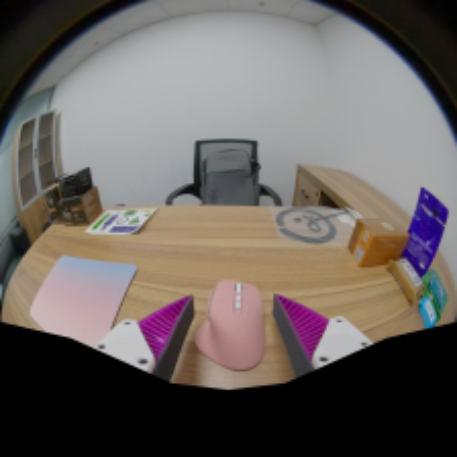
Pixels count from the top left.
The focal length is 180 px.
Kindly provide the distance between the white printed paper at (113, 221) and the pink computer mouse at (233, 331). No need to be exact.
Approx. 46 centimeters.

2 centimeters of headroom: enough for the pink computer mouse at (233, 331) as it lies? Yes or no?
No.

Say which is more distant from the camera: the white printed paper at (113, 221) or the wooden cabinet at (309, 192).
The wooden cabinet.

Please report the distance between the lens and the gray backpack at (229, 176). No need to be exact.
Approx. 101 centimeters.

